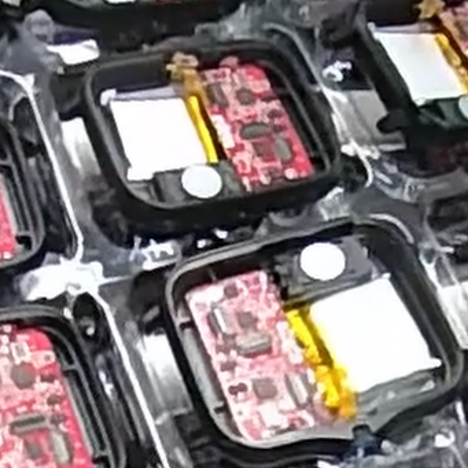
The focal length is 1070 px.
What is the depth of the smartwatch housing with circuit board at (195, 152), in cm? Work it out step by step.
Endpoints: (86, 138), (338, 138)
Real size ≈ 4.7 cm
Size in the image = 338 - 86 = 252 px
Depth = focal length × real size / size in the image = 1070 × 4.7 / 252 = 20.0 cm
